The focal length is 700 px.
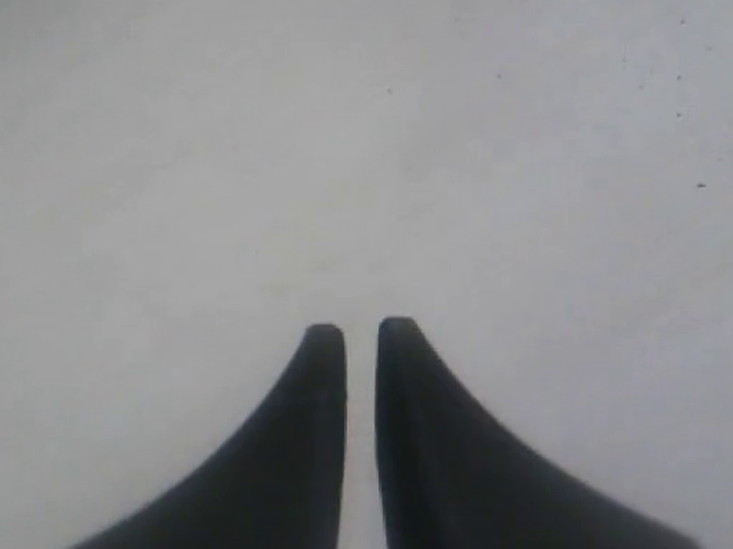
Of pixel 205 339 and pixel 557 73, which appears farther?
pixel 205 339

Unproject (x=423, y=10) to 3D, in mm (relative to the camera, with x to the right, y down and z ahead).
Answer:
(28, -130, 344)

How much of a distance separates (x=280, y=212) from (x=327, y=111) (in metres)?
0.06

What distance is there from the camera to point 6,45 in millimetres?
396

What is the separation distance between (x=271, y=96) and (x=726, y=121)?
217 millimetres

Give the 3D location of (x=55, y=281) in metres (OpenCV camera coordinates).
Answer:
(-0.177, 0.004, 0.402)

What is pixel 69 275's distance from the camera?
40.0 centimetres

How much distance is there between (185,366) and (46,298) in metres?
0.09

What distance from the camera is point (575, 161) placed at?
33.6 cm

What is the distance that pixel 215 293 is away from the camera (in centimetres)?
38.1

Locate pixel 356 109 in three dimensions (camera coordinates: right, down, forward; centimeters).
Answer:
(-0.5, -8.4, 35.6)

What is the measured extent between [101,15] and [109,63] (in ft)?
0.09

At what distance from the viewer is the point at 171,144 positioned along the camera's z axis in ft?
1.25

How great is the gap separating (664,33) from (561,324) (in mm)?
142

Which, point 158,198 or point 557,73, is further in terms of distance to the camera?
point 158,198

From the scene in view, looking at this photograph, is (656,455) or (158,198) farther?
(158,198)

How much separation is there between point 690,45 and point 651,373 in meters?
0.15

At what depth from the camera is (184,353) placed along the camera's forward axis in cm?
38.8

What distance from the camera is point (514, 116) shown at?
1.116 feet

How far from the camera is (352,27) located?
1.158 feet

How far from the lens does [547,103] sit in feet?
1.10
